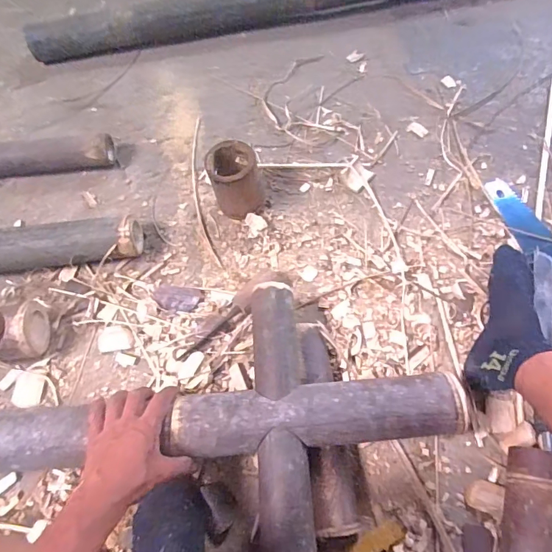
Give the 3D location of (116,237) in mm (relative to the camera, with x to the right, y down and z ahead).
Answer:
(-262, -63, 712)

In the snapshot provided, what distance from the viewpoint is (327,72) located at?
959 mm

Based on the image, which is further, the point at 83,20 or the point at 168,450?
the point at 83,20

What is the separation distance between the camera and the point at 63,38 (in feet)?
3.081

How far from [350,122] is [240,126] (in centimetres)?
22.6

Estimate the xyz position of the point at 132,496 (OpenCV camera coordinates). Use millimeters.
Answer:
(-153, 235, 463)

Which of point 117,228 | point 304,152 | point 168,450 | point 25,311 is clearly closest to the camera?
point 168,450

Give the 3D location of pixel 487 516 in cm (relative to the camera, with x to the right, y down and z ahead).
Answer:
(27.8, 31.7, 57.1)

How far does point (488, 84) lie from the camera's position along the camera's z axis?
3.001ft

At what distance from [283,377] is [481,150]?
2.012 ft

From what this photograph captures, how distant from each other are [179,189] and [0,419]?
1.546 ft

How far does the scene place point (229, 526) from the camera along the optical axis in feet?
1.919

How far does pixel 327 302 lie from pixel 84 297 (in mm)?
402

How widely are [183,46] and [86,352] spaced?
28.44 inches

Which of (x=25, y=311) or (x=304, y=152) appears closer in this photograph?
(x=25, y=311)

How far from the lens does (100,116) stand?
2.985 feet

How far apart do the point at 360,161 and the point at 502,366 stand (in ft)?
1.470

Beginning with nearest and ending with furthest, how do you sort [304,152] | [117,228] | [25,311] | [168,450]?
1. [168,450]
2. [25,311]
3. [117,228]
4. [304,152]

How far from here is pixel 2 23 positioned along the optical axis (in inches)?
40.24

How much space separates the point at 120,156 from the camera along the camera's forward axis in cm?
86.3

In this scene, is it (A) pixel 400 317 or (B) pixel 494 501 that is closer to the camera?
(B) pixel 494 501

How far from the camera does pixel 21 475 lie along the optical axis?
61.5 cm

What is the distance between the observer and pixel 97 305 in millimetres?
720
